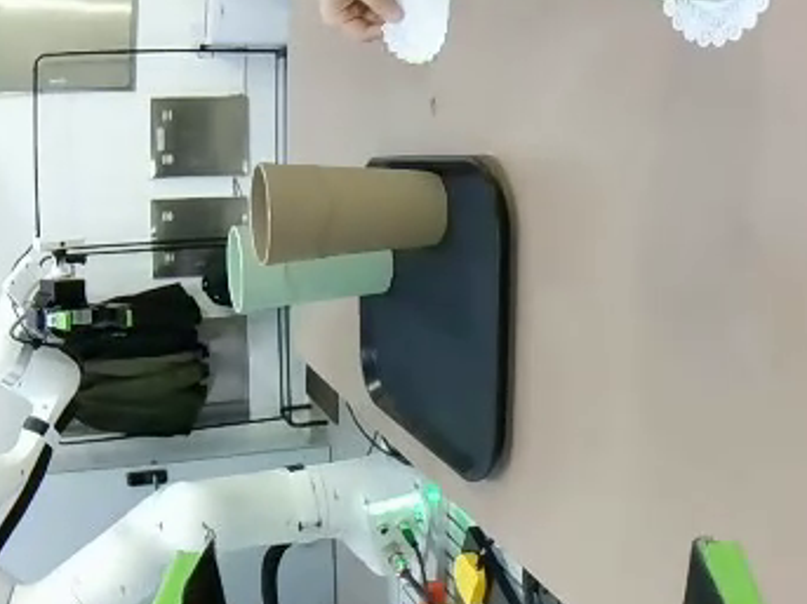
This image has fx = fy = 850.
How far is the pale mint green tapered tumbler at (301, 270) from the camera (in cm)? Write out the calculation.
Real span ≈ 16.5 cm
Edges: (227, 270), (391, 270)
Apparent span = 391 − 227 = 164 px
Distance = focal length × real span / apparent span = 850 × 16.5 / 164 = 85.5 cm
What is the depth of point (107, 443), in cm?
433.1
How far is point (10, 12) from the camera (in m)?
3.838
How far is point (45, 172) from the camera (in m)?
4.075
